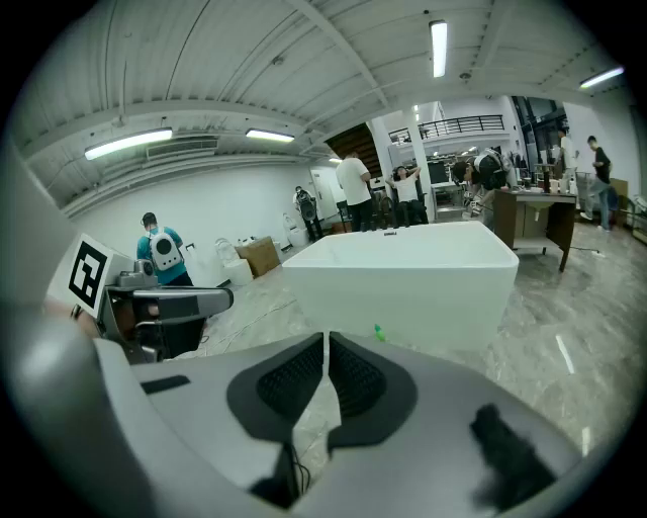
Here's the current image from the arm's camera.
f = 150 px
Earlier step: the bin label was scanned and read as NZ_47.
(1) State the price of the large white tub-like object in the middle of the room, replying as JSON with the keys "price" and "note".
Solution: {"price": null, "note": "The price can't be told from the photo."}
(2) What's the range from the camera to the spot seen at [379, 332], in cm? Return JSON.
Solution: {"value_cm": 82}
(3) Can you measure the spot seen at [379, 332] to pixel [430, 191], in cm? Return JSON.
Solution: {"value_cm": 322}
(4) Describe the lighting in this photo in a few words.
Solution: Indoor, lit by bright ceiling lights
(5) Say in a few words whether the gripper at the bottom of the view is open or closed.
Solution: Slightly open, with a narrow gap
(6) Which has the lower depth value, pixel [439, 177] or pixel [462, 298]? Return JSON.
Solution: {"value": "pixel [462, 298]"}
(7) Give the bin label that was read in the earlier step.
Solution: NZ_47
